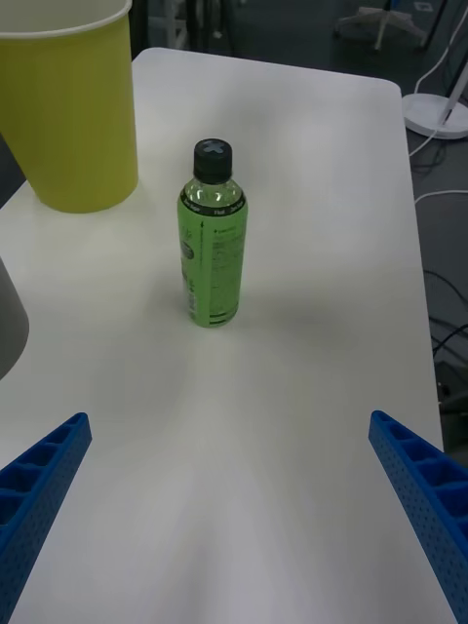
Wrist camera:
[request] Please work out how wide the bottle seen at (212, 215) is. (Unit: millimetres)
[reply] 59
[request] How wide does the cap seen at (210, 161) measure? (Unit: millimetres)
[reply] 29
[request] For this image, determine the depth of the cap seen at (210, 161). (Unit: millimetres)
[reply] 291
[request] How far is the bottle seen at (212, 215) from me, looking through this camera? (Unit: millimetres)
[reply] 316
